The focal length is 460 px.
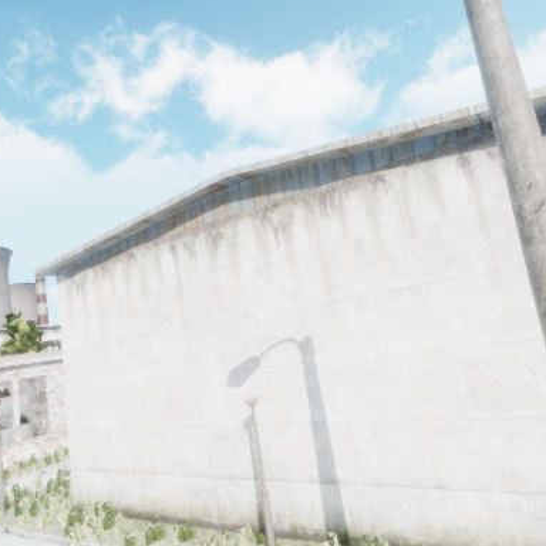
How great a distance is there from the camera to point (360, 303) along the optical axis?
1031cm

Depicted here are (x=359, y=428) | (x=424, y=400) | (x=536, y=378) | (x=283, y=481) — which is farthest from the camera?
(x=283, y=481)

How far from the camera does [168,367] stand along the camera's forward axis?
13151 mm

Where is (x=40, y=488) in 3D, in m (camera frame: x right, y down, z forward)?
(-9.18, 8.45, 17.94)

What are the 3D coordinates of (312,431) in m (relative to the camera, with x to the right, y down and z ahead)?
(0.88, 3.66, 10.82)

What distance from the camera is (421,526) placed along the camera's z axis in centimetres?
956

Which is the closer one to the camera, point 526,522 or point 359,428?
point 526,522

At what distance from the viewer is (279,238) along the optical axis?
11.4 meters

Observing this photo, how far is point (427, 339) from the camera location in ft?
31.4

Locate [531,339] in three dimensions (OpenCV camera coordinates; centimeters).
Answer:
(472, 119, 866)

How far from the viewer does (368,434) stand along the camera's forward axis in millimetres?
10140

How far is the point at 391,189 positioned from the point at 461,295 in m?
2.64

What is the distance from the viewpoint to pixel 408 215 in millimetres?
9818

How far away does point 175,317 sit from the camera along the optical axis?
1308cm

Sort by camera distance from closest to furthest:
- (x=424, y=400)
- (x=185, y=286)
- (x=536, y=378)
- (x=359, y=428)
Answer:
(x=536, y=378), (x=424, y=400), (x=359, y=428), (x=185, y=286)

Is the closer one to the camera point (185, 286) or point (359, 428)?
point (359, 428)

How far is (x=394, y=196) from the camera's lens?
998 cm

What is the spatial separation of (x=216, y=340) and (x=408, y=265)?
17.8ft

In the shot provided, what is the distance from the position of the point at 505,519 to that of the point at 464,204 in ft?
19.5

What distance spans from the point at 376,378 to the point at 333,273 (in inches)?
97.7

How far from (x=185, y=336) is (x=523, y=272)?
8.45 meters

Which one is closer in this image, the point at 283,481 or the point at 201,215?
the point at 283,481

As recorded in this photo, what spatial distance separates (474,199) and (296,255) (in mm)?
4083
